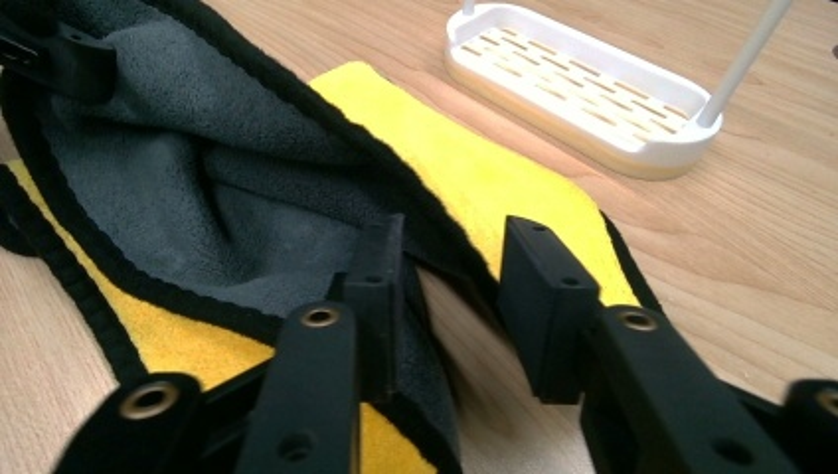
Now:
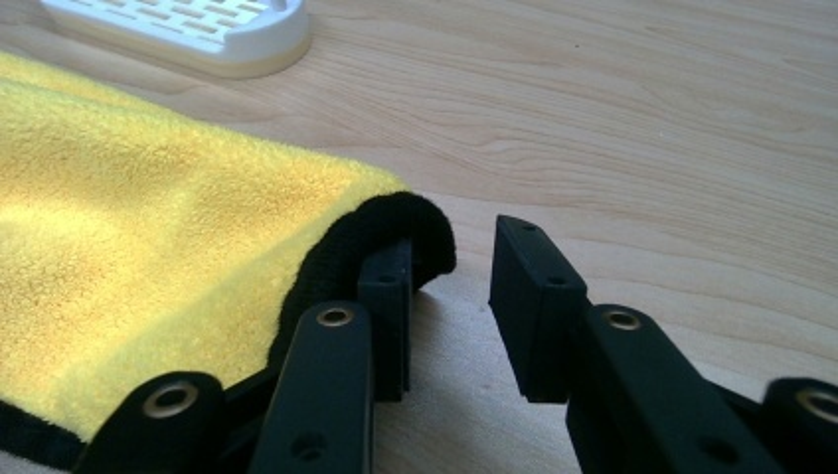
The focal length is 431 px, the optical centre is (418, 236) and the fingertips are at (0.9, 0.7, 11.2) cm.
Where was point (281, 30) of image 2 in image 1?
[700, 146]
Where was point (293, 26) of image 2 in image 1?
[707, 143]
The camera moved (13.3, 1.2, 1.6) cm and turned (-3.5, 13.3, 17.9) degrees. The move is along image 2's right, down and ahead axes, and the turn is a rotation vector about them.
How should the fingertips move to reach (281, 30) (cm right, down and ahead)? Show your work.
Same point in image 1: (700, 146)
Lens distortion: small
Without the rotation = (700, 146) rotated by (3.5, -13.3, -17.9) degrees = (539, 68)
Parallax in x = 539 - 281 = 258 px
Pixels from centre = 539 - 418 = 121 px
Depth = (focal length * move right - pixels from centre * move ahead) / parallax = (431 * 13.3 - 121 * 1.6) / 258 = (5732.3 - 193.6) / 258 = 5538.7 / 258 = 21.5 cm
Right of the camera = (x - centre x) * depth / focal length = (281 - 418) * 21.5 / 431 = -6.8 cm
Down from the camera = (y - centre y) * depth / focal length = (30 - 236) * 21.5 / 431 = -10.3 cm
From the fingertips = (right, down, depth) - fingertips = (-6.8, -10.3, 21.5) - (0.9, 0.7, 11.2) = (-7.7, -11.0, 10.3) cm
Is that point where the fingertips would close? no
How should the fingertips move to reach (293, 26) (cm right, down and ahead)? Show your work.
Same point in image 1: (707, 143)
Lens distortion: small
Without the rotation = (707, 143) rotated by (3.5, -13.3, -17.9) degrees = (544, 64)
Parallax in x = 544 - 293 = 251 px
Pixels from centre = 544 - 418 = 126 px
Depth = (focal length * move right - pixels from centre * move ahead) / parallax = (431 * 13.3 - 126 * 1.6) / 251 = (5732.3 - 201.6) / 251 = 5530.7 / 251 = 22.0 cm
Right of the camera = (x - centre x) * depth / focal length = (293 - 418) * 22.0 / 431 = -6.4 cm
Down from the camera = (y - centre y) * depth / focal length = (26 - 236) * 22.0 / 431 = -10.7 cm
From the fingertips = (right, down, depth) - fingertips = (-6.4, -10.7, 22.0) - (0.9, 0.7, 11.2) = (-7.3, -11.4, 10.8) cm
Is that point where the fingertips would close? no
